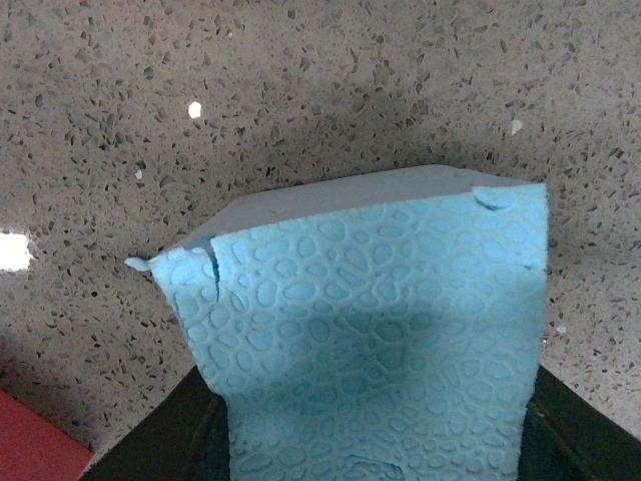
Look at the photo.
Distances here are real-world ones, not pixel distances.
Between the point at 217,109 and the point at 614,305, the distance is 0.141m.
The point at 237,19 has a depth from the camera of 0.108m.
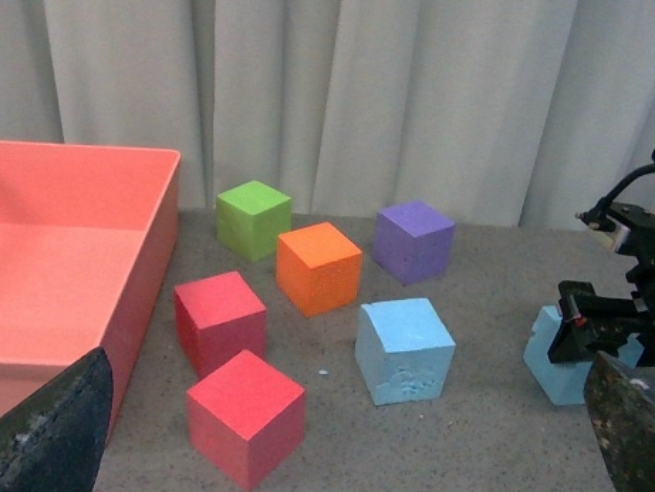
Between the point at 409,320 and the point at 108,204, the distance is 0.373m.
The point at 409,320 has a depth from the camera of 0.462m.
